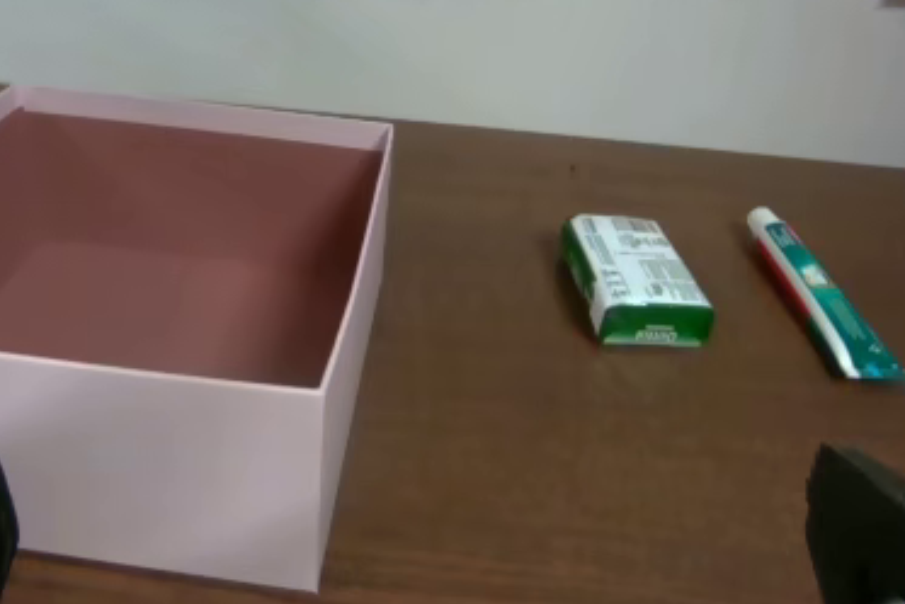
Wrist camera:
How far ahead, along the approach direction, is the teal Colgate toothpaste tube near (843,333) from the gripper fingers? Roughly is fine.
27 cm.
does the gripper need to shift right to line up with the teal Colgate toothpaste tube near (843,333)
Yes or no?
Yes.
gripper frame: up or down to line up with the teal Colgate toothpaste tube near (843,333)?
Down.
